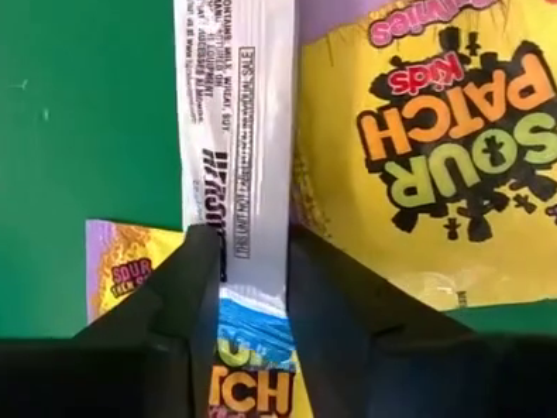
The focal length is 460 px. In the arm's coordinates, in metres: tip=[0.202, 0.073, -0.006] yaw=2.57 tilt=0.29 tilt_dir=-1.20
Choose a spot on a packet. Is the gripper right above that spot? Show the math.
Packet: pixel (478, 158)
Where the gripper would land: (255, 247)
Gap right in the image ~ 0.046 m
Gap up in the image ~ 0.023 m
Image right, in the arm's axes = (cos(yaw), sin(yaw)) = (cos(2.57), sin(2.57)) = (-0.841, 0.541)
Image up, in the arm's axes = (-sin(yaw), cos(yaw)) = (-0.541, -0.841)
Move = gap right * image right + gap up * image up = 0.046 * (-0.841, 0.541) + 0.023 * (-0.541, -0.841) = (-0.051, 0.006) m
Target = tip + move = (0.202, 0.073) + (-0.051, 0.006) = (0.151, 0.079) m
Distance to move = sqrt((-0.051)**2 + 0.006**2) = 0.051 m
Lined up (within 0.02 m)? 0.051 >= 0.02, so no
